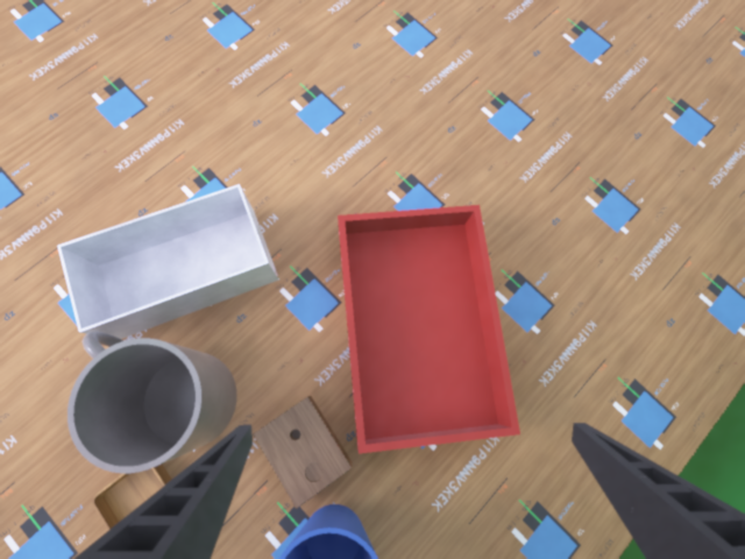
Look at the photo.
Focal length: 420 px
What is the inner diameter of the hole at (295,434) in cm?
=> About 0.9cm
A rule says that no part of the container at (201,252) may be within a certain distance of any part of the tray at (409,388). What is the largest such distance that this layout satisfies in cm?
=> About 6.4cm
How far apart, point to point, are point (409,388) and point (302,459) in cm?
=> About 11.4cm
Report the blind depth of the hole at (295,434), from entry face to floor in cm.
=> About 1.2cm
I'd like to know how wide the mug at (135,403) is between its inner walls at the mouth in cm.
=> About 8.2cm
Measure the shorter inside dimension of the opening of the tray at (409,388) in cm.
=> About 12.6cm
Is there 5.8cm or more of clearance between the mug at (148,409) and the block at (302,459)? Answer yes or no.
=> No
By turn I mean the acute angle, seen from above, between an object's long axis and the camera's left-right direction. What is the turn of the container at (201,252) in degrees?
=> About 22 degrees
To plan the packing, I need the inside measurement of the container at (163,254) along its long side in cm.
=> About 15.7cm
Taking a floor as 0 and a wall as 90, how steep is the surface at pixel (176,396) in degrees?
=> About 0 degrees
